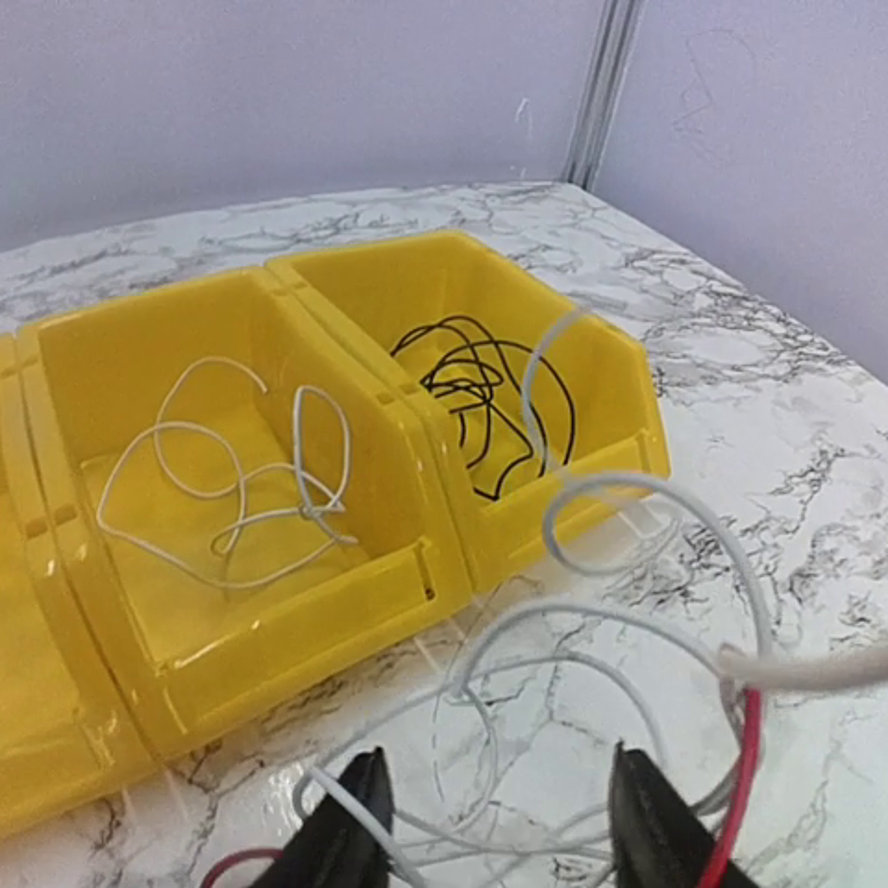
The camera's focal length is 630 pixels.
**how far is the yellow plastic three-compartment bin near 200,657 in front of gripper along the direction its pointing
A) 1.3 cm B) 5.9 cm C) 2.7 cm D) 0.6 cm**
B

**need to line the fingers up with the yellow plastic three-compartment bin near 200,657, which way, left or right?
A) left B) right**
A

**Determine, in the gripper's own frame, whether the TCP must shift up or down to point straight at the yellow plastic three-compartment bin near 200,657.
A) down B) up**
A

